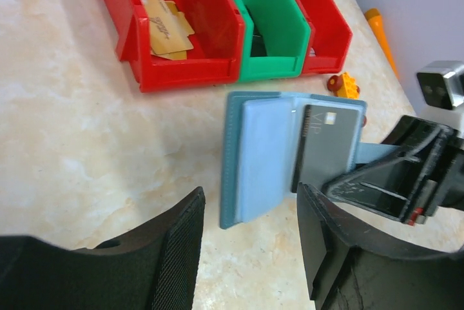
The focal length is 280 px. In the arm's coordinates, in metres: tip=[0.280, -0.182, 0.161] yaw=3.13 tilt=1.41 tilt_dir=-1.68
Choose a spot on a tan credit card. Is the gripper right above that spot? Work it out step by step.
Tan credit card: at (169, 41)
Where the gripper would land: (170, 241)
Gap right in the picture: about -0.043 m
Gap up in the picture: about 0.226 m
Picture right, in the arm's axes = (cos(yaw), sin(yaw)) = (cos(3.13), sin(3.13)) = (-1.000, 0.012)
Picture up, in the arm's axes = (-sin(yaw), cos(yaw)) = (-0.012, -1.000)
Move = gap right * picture right + gap up * picture up = -0.043 * (-1.000, 0.012) + 0.226 * (-0.012, -1.000) = (0.040, -0.227) m
Goal = tip + move = (0.280, -0.182) + (0.040, -0.227) = (0.320, -0.409) m
Length of the move = sqrt(0.040^2 + (-0.227)^2) = 0.230 m
Lined up (within 0.02 m)? 0.230 >= 0.02, so no
